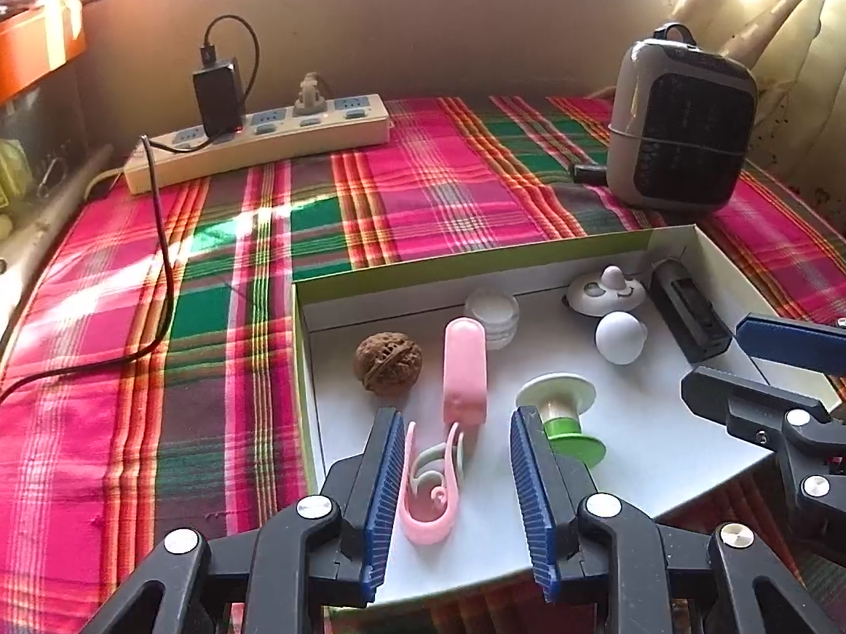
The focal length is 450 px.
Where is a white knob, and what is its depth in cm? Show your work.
Position in the image: (619, 338)
Edges: (608, 361), (631, 314)
Span in the image = sqrt((631 - 608)^2 + (361 - 314)^2) = 52 px
Physical span ≈ 2.5 cm
Distance from the camera = focal length * physical span / span in the image = 450 * 2.5 / 52 = 21.6 cm
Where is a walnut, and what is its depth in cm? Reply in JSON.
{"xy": [388, 359], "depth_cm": 18.2}
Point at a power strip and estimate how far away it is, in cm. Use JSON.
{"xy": [259, 147], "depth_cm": 34.5}
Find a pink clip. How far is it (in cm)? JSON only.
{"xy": [464, 373], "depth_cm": 18.0}
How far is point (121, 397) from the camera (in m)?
0.184
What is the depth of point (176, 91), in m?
0.422
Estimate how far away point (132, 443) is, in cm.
16.7
